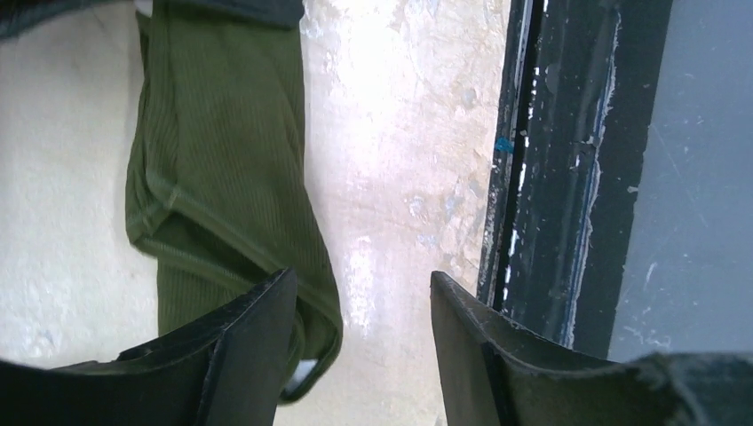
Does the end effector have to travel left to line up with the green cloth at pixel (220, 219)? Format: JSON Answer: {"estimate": true}
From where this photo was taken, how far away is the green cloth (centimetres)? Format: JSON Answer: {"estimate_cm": 17.1}
